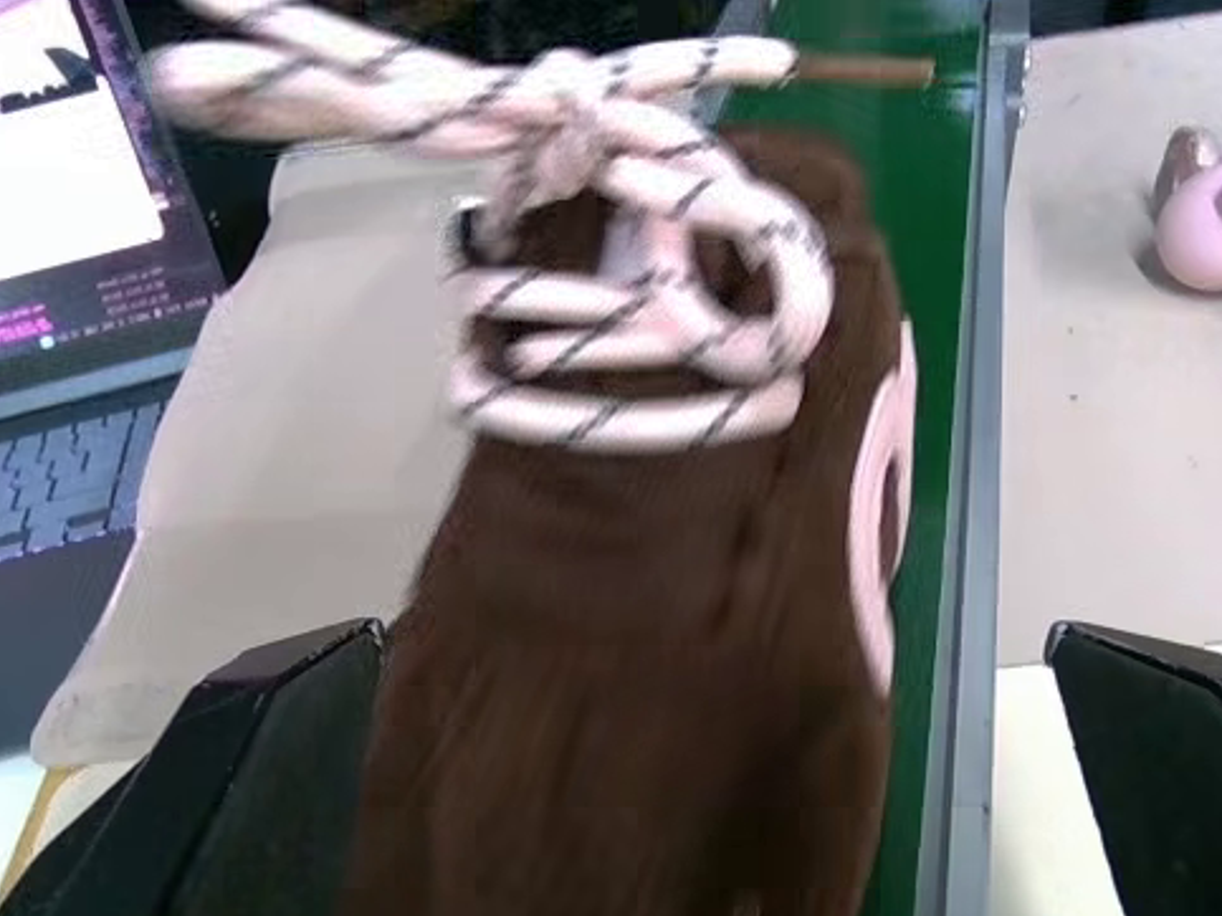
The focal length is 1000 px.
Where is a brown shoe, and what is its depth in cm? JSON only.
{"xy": [623, 783], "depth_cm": 12.4}
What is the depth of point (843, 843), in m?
0.12
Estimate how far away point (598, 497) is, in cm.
13.2
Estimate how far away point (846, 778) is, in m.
0.12
